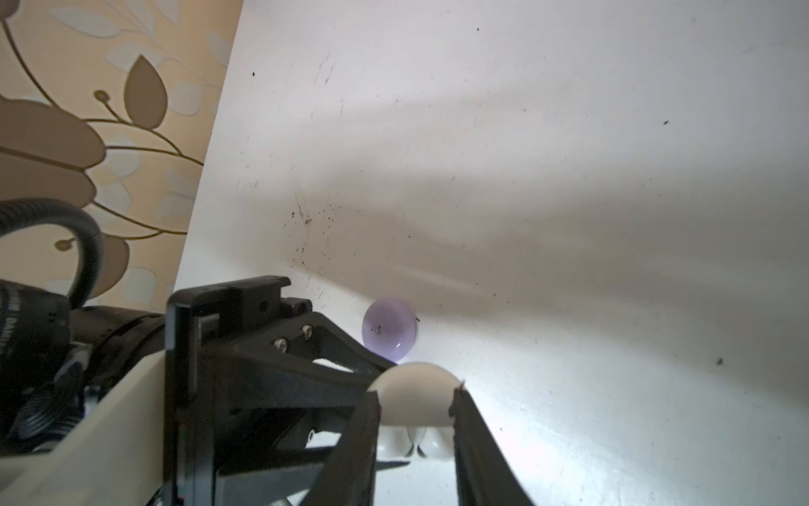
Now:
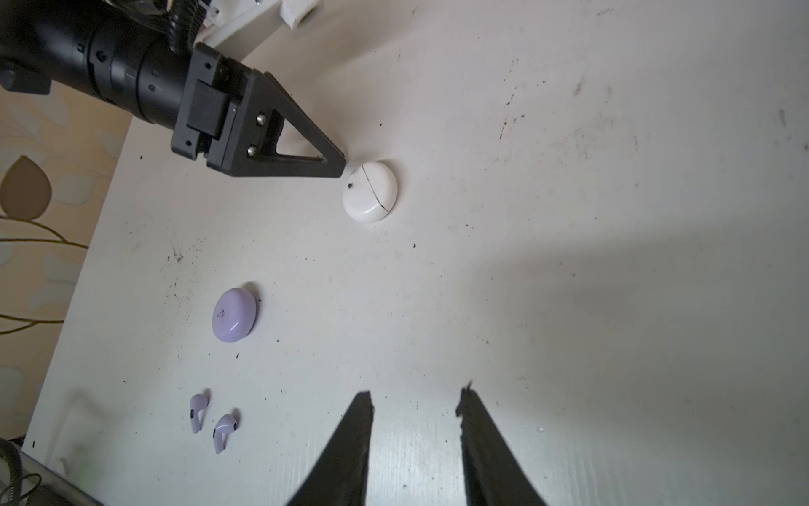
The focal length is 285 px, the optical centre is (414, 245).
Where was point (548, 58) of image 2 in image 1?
out of view
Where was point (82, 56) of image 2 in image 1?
moved
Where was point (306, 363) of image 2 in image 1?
hidden
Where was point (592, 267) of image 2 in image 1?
out of view
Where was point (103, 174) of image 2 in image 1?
[212, 83]
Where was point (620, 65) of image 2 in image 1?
out of view
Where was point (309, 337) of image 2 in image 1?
[495, 403]
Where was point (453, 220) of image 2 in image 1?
out of view
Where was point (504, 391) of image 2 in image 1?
out of view
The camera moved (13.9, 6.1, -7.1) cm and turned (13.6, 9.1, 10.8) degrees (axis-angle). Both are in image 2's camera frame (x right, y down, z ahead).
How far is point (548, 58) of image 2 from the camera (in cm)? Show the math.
Match in image 1: out of view, so can't triangulate
Depth by eye ≈ 21.1 cm
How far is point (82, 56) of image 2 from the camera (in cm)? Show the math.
Match in image 1: it moved, so can't triangulate
Depth by eye ≈ 16.8 cm
